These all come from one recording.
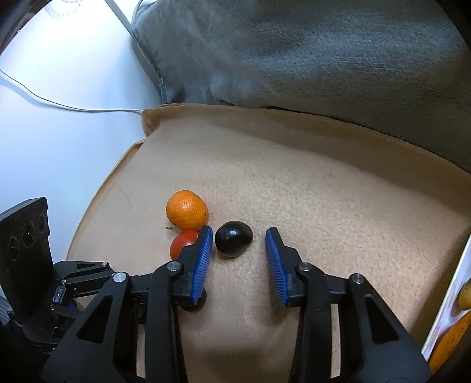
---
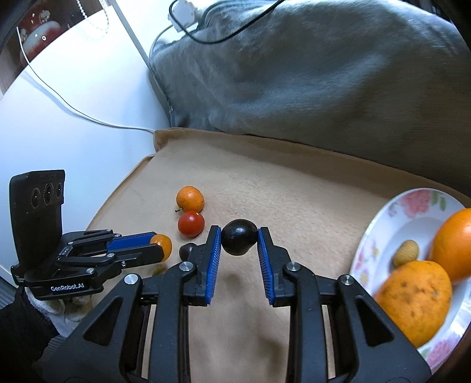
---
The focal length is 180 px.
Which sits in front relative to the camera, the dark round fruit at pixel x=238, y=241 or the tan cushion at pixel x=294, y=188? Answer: The dark round fruit.
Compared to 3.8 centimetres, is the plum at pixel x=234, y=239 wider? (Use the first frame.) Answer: No.
